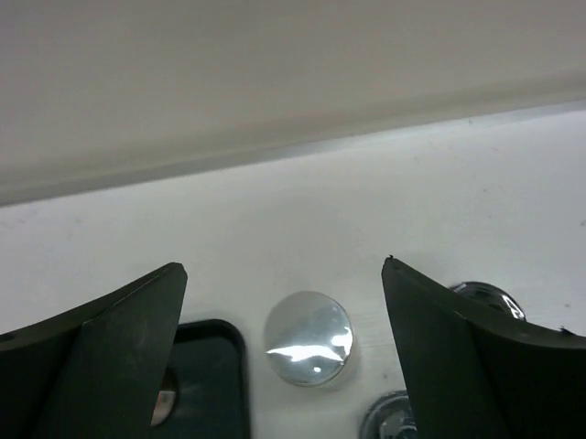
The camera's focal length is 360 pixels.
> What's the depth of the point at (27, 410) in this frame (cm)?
Around 6.4 centimetres.
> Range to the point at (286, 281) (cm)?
Around 39.5 centimetres.
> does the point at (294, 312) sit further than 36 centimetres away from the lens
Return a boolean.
False
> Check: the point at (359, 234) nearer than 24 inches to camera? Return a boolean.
True
